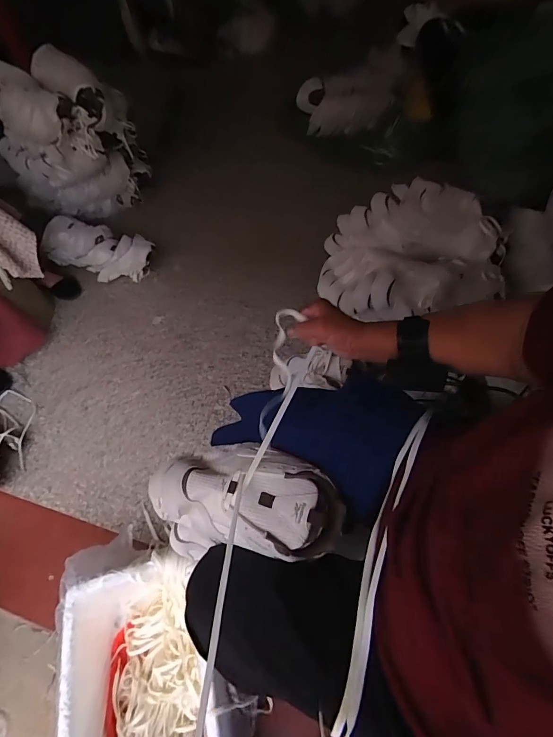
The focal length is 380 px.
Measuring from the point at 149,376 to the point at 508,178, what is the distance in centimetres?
120.2

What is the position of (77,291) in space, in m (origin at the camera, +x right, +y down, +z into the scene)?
(-0.716, -0.277, 1.353)

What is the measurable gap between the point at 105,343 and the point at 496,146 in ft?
4.26

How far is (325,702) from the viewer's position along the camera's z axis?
0.38 meters

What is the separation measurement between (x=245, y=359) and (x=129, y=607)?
658 millimetres

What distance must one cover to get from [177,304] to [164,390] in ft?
1.08

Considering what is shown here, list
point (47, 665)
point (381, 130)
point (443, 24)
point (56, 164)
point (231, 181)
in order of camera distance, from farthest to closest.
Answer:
point (231, 181) → point (381, 130) → point (56, 164) → point (443, 24) → point (47, 665)

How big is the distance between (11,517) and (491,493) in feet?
3.56

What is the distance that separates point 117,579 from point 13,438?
0.56m

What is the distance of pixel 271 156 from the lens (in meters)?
1.59

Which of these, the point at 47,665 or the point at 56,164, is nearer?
the point at 47,665

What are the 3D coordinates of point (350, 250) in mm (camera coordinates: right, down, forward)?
(185, -296, 940)

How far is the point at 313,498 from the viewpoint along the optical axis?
46.3cm

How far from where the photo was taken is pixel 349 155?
1.47 m

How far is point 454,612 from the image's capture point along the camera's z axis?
29.5cm

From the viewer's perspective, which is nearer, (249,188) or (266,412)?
(266,412)

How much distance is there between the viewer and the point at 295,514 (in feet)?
1.48

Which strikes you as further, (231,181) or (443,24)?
(231,181)

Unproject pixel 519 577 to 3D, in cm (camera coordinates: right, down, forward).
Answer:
(16.2, 14.0, 25.1)

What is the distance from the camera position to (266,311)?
1198 mm

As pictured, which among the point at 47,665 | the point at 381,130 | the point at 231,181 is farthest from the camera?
the point at 231,181

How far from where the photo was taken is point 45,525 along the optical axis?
0.92 metres

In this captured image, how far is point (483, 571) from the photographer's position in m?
0.28
